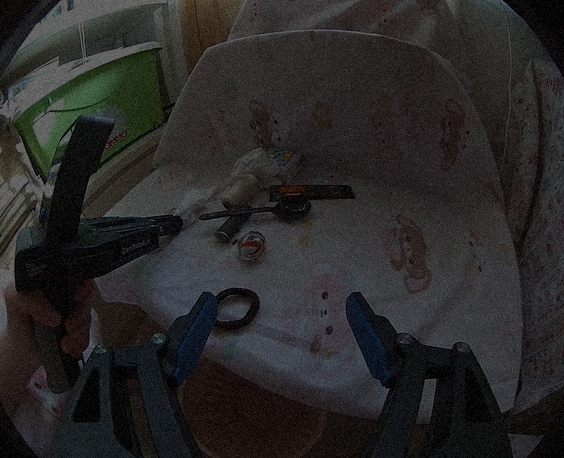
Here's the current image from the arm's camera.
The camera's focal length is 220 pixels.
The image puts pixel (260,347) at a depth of 13.8 centimeters.
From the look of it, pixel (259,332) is 14.7 centimeters from the camera.
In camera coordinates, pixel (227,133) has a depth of 31.0 centimeters.
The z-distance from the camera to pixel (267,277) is 17.9 centimeters.
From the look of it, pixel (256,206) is 24.4 centimeters from the camera.
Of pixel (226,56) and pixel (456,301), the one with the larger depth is pixel (226,56).
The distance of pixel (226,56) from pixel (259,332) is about 33.9 centimeters.
